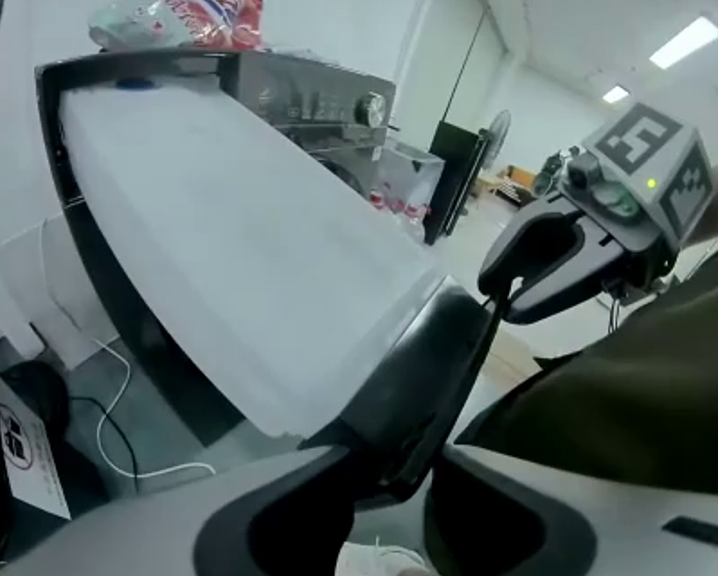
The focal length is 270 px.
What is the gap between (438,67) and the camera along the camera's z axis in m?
2.344

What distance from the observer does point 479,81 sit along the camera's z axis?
3283 mm

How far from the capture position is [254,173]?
0.656 ft

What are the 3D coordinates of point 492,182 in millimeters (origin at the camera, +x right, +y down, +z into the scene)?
(2326, -1930, 4381)

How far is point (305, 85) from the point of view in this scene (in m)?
0.347

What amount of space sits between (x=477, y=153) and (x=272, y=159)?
236.3cm

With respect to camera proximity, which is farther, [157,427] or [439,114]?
[439,114]

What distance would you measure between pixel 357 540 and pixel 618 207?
2.927 feet

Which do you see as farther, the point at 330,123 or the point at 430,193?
the point at 430,193

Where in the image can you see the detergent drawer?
(240, 254)

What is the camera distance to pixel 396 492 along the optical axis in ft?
0.303

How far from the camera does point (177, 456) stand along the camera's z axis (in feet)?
2.018

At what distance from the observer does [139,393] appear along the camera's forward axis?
0.705 m

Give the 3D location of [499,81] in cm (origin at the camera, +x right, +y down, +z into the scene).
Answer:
(234.9, -371.3, 384.1)

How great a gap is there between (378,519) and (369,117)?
100.4cm

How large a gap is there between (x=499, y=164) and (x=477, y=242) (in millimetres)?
2869

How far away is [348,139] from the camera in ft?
1.599
